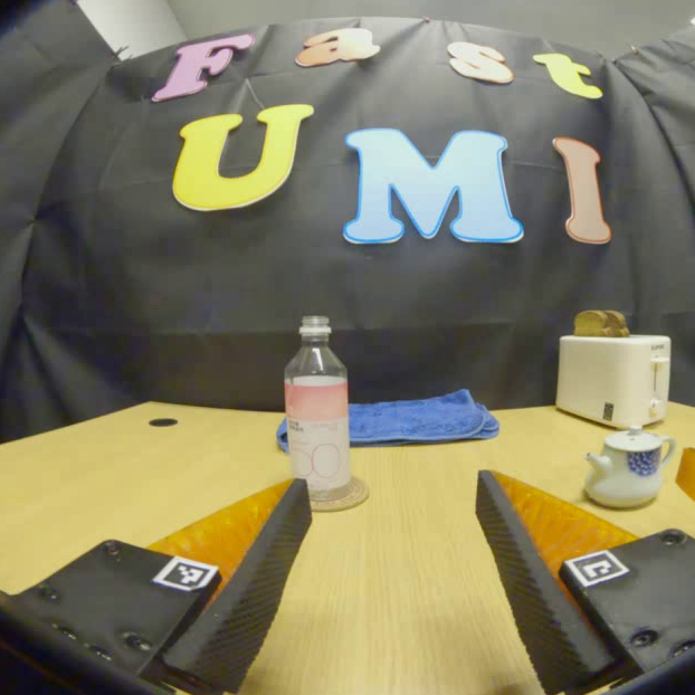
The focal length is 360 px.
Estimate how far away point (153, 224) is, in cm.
71.1
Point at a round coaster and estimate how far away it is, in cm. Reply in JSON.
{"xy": [354, 495], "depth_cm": 35.2}
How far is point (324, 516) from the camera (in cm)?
30.7
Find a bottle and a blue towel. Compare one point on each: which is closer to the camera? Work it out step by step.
Bottle: pixel (315, 375), depth ~ 33.9 cm
Blue towel: pixel (449, 417), depth ~ 58.9 cm
Depths: 33.9 < 58.9
Closer: bottle
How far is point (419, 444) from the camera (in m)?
0.54
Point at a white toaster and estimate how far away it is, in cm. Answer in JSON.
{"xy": [612, 372], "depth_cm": 50.9}
